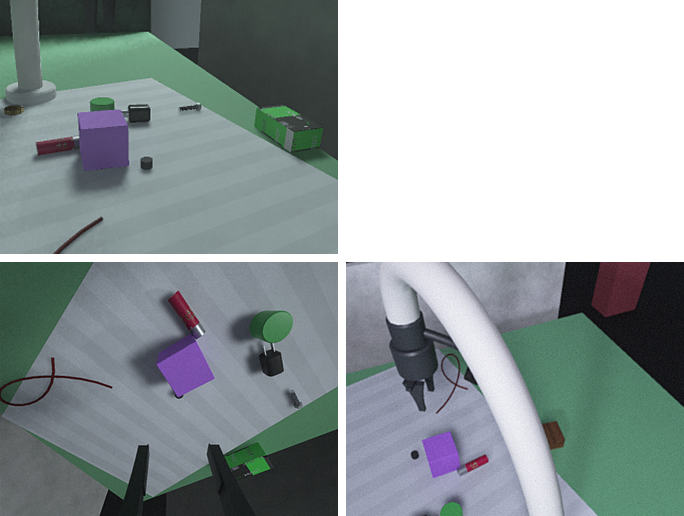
How far does the camera sit from the plug @ x=271, y=361 (centimetres)? Answer: 23
How far does the camera sit from pixel x=169, y=371 (centimetres)? Answer: 20
How far does the camera sit from the battery @ x=186, y=315 (centimetres)? Answer: 21
How far does the camera sit from the box @ x=248, y=462 (centimetres)? Answer: 32
How far does the camera sit from pixel x=229, y=347 (centimetres)? Answer: 24
How far does the camera sit from pixel x=279, y=419 (centimetres)? Answer: 31
Let me know whether the cylinder @ x=271, y=325 is farther from the camera than 9 cm. Yes or no? Answer: yes
Could you estimate how far the bolt @ x=295, y=399 is from the camera (centimetres)? Answer: 28
